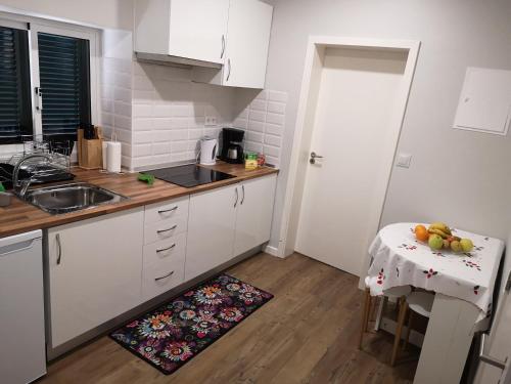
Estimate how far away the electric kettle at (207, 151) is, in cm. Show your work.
Opposite edges: (209, 137), (207, 165)
Real size ≈ 24.1 cm
Size in the image = √((209 - 207)² + (165 - 137)²) = 28 px
Focal length ≈ 380 px
Depth = focal length × real size / size in the image = 380 × 24.1 / 28 = 327.1 cm
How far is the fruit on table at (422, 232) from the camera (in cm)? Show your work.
Opposite edges: (421, 224), (421, 242)
Real size ≈ 10.7 cm
Size in the image = 242 - 224 = 18 px
Depth = focal length × real size / size in the image = 380 × 10.7 / 18 = 225.9 cm
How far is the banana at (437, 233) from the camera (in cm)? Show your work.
Opposite edges: (428, 229), (448, 235)
Real size ≈ 12.9 cm
Size in the image = √((448 - 428)² + (235 - 229)²) = 21 px
Depth = focal length × real size / size in the image = 380 × 12.9 / 21 = 233.4 cm
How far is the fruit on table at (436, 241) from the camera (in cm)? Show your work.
Opposite edges: (435, 233), (435, 250)
Real size ≈ 9.5 cm
Size in the image = 250 - 233 = 17 px
Depth = focal length × real size / size in the image = 380 × 9.5 / 17 = 212.4 cm
